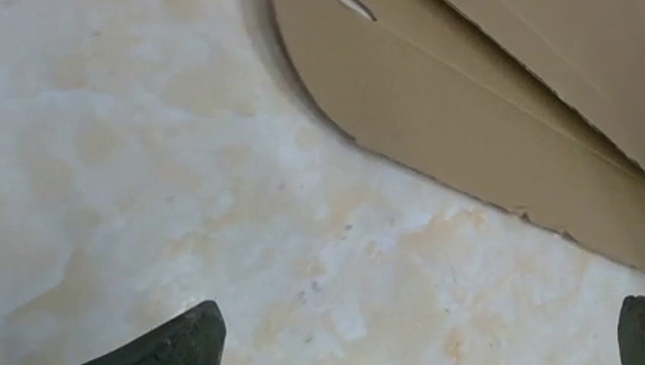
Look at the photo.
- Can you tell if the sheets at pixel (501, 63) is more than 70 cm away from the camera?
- No.
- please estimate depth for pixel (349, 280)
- 26 cm.
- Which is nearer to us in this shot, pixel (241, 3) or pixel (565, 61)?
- Pixel (241, 3).
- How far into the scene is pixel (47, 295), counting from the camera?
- 20 cm.
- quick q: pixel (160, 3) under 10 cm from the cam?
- No.
